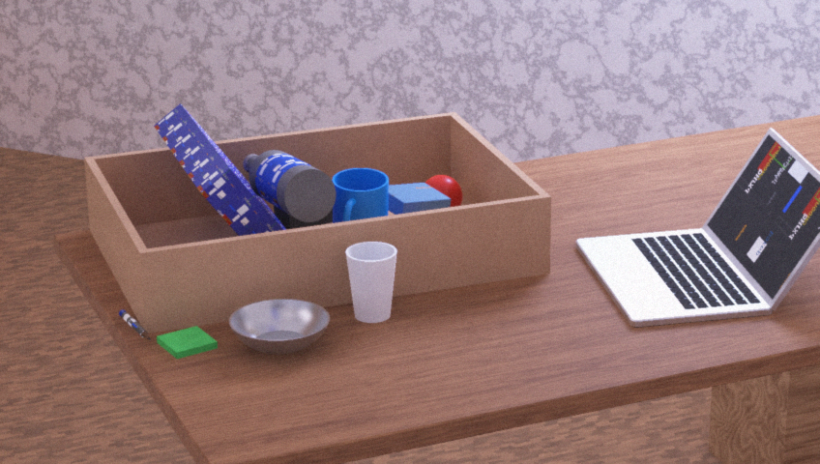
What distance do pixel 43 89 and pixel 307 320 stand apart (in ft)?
11.25

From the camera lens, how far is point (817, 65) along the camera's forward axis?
5051 millimetres

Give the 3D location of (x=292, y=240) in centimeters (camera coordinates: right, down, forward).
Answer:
(-16.2, 1.1, 283.7)

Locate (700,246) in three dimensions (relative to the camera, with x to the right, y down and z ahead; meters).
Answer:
(0.432, 0.021, 3.052)

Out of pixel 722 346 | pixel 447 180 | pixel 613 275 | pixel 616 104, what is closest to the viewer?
pixel 722 346

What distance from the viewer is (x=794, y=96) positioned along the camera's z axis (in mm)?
5104

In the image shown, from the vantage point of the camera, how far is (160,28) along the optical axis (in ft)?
19.07

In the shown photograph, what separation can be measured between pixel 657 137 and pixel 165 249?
271.2 cm

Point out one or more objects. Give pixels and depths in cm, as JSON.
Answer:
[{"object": "laptop", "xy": [721, 252], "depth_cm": 302.8}, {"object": "box", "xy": [216, 175], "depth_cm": 285.6}]

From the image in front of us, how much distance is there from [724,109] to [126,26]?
5.778 ft

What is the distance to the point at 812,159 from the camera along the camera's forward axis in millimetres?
3422

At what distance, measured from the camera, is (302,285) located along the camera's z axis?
9.406 feet

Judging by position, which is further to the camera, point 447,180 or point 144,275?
point 447,180

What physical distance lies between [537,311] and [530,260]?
0.13 meters

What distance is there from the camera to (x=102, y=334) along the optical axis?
4955 mm

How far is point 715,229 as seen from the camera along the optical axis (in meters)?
3.08

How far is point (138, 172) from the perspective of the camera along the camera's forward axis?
123.76 inches

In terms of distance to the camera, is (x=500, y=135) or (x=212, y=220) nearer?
(x=212, y=220)
